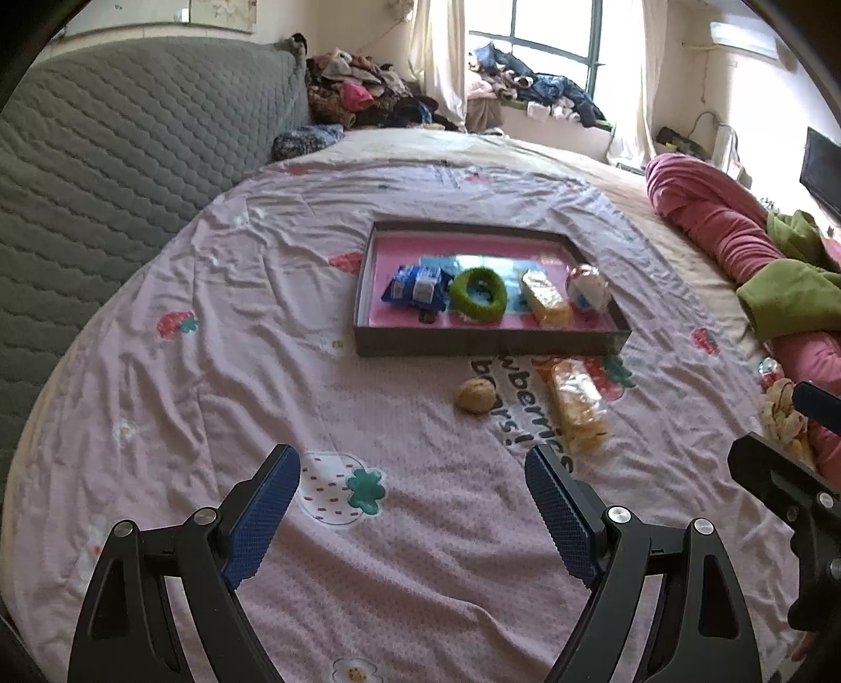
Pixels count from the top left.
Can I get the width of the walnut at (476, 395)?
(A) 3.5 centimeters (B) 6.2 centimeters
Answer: A
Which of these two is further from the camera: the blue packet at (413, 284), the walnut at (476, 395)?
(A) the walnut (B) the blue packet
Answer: B
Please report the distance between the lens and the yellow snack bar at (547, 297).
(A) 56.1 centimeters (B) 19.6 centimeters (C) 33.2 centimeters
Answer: C
